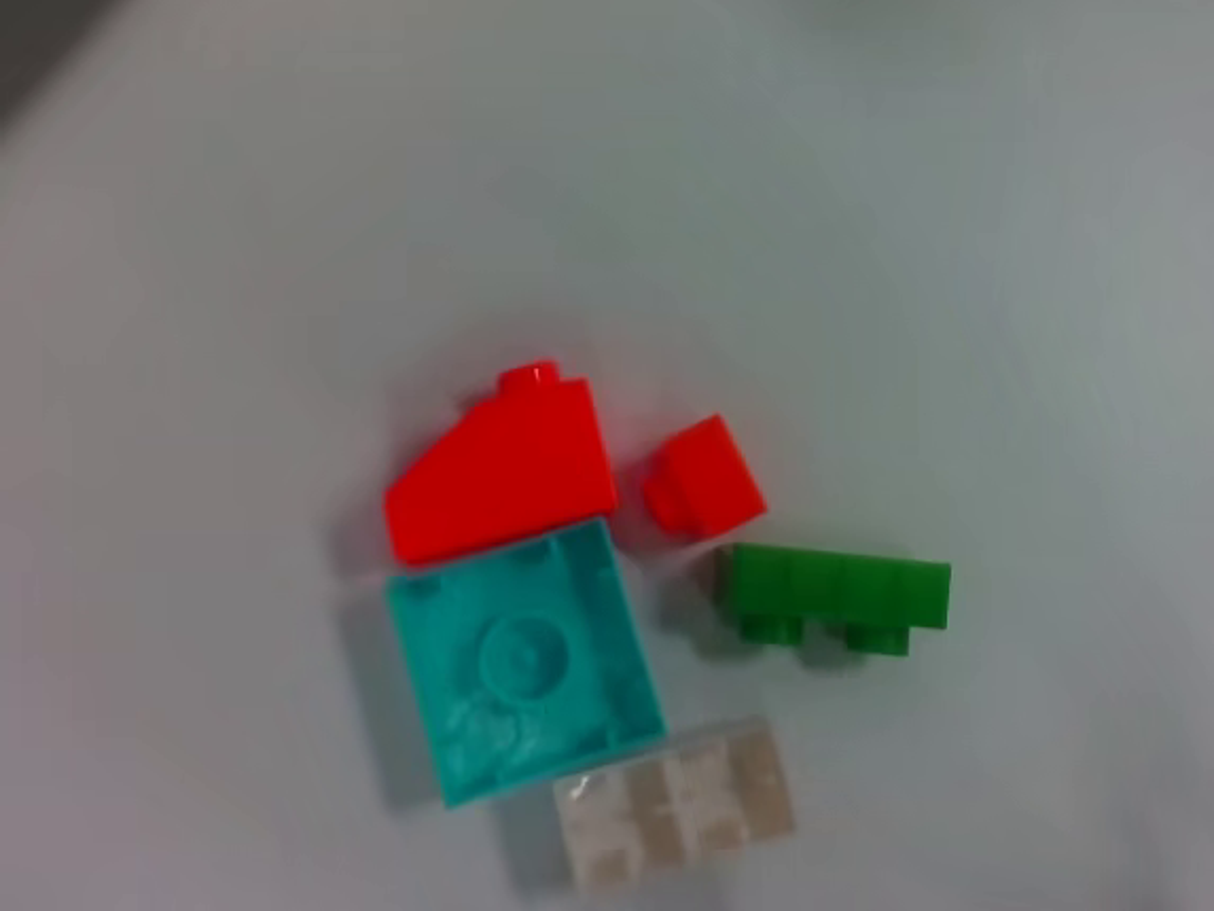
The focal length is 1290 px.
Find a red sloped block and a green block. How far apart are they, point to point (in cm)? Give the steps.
Red sloped block: pixel (503, 469), depth ≈ 18.1 cm
Green block: pixel (837, 598), depth ≈ 18.4 cm
Gap across the image ≈ 5.1 cm
Depth gap = 18.4 - 18.1 = 0.3 cm
Total distance = √(gap across the image² + depth gap²) = √(5.1² + 0.3²) = 5.1 cm
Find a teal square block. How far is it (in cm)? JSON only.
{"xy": [522, 666], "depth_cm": 18.2}
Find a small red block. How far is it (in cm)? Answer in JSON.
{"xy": [704, 477], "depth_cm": 18.4}
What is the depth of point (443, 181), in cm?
19.7
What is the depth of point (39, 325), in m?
0.187
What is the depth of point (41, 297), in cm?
18.8
